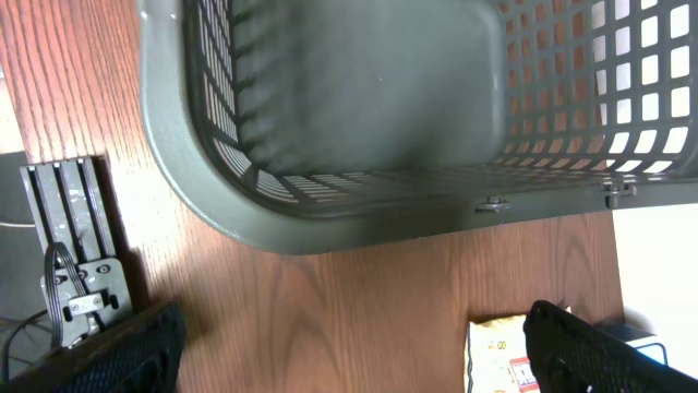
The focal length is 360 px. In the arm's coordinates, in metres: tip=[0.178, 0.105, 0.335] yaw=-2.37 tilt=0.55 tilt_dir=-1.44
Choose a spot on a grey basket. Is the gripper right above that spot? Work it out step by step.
Grey basket: at (364, 121)
Spot straight below the gripper: (291, 262)
Error right in the image: about 0.132 m
Error up in the image: about 0.117 m
Image right, in the arm's axes = (cos(yaw), sin(yaw)) = (cos(-2.37), sin(-2.37)) = (-0.717, -0.697)
Image up, in the arm's axes = (-sin(yaw), cos(yaw)) = (0.697, -0.717)
Move = error right * image right + error up * image up = 0.132 * (-0.717, -0.697) + 0.117 * (0.697, -0.717) = (-0.013, -0.176) m
Target = tip + move = (0.178, 0.105) + (-0.013, -0.176) = (0.165, -0.071) m
Distance to move = sqrt((-0.013)^2 + (-0.176)^2) = 0.176 m
Lined up (within 0.02 m)? 0.176 >= 0.02, so no
